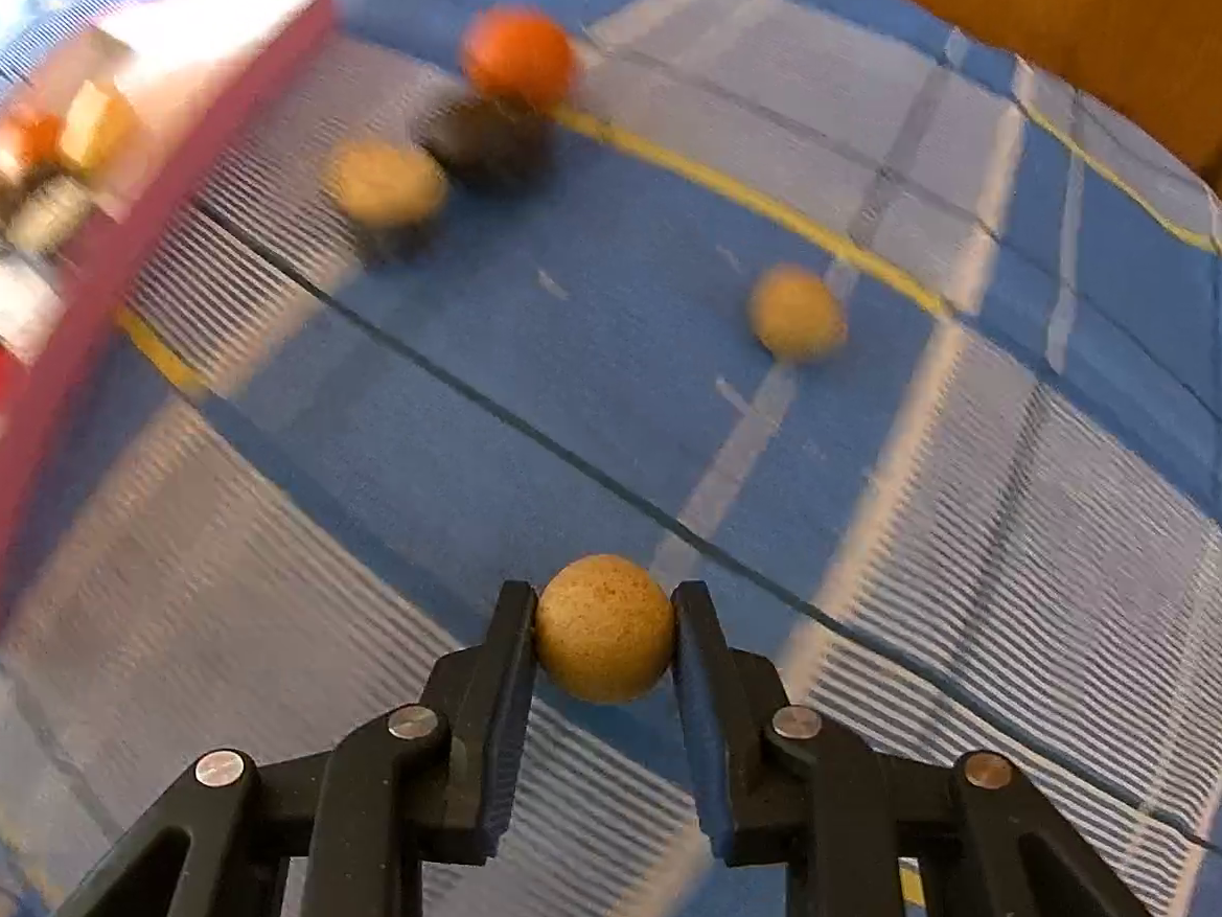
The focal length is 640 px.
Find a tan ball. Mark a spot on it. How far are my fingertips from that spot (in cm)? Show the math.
Where the fingertips would meet: pixel (608, 604), depth ≈ 12.9 cm
Tan ball: pixel (601, 620), depth ≈ 10.5 cm
Forward = object depth − fingertip depth = 10.5 − 12.9 = -2.4 cm
Right of the fingertips ≈ -0.1 cm
Down from the fingertips ≈ -0.4 cm
Total distance = √(forward² + right² + down²) = √((-2.4)² + (-0.1)² + (-0.4)²) = 2.4 cm
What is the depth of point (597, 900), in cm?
11.4
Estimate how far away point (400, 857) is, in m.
0.056
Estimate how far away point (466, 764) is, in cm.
7.2
